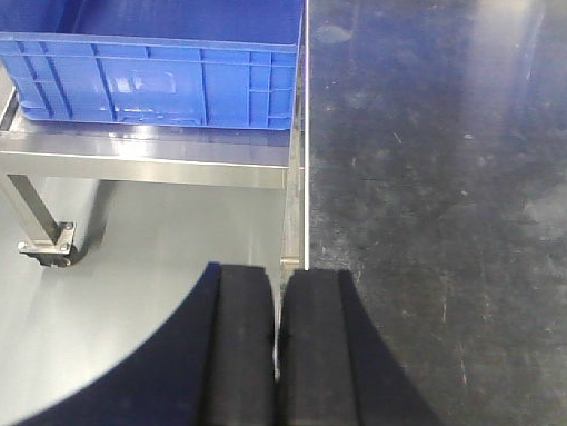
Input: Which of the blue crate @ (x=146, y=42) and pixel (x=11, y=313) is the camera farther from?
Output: pixel (x=11, y=313)
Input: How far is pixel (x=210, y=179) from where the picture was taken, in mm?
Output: approximately 813 mm
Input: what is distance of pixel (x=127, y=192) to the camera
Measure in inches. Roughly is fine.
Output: approximately 49 in
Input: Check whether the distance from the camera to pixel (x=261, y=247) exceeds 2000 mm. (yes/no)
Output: no
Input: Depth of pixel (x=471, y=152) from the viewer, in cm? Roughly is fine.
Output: approximately 31 cm
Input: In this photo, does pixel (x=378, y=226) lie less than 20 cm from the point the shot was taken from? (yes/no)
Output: no
